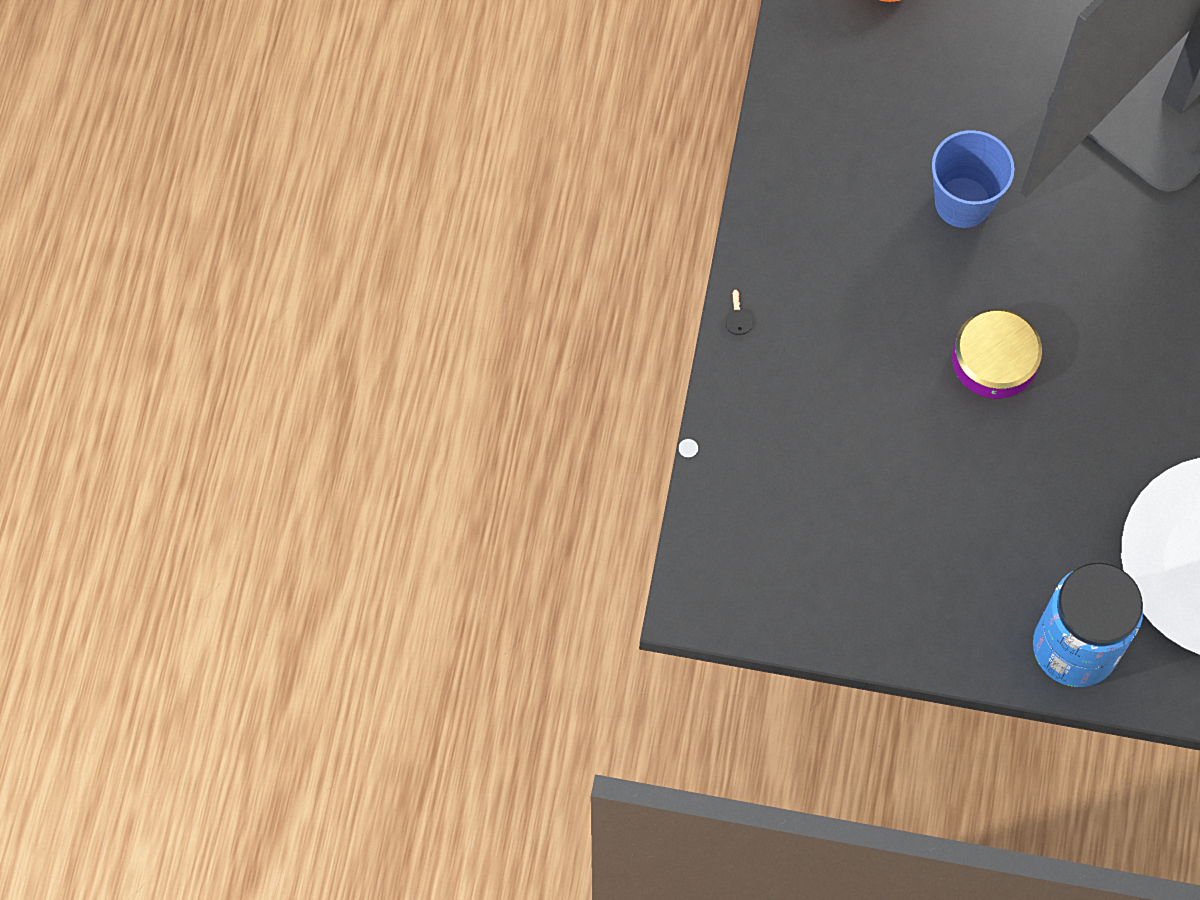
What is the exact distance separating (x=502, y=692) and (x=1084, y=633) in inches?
40.35

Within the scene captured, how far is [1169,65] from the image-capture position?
9.142 feet

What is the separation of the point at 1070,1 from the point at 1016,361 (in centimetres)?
43.2

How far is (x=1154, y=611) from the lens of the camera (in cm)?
256.9

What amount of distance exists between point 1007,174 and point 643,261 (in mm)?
881

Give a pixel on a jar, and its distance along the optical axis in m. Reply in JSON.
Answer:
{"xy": [1088, 624], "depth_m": 2.435}

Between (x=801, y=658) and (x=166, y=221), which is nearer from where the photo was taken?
(x=801, y=658)

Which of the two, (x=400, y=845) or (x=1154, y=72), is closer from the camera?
(x=1154, y=72)

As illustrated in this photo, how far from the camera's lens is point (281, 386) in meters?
3.426

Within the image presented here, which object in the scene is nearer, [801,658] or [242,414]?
[801,658]

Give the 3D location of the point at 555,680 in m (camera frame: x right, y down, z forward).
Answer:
(-0.054, 0.281, 3.289)

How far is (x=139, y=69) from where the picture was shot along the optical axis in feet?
11.770

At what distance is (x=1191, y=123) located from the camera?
276.3 centimetres

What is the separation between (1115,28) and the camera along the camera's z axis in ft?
7.805

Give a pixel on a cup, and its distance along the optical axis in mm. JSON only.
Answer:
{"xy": [970, 177], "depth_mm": 2744}

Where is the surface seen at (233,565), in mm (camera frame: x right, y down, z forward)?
(-454, 143, 3342)

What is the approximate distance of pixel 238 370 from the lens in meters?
3.434

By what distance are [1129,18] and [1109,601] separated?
1.713 ft

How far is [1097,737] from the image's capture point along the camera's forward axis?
326.4cm
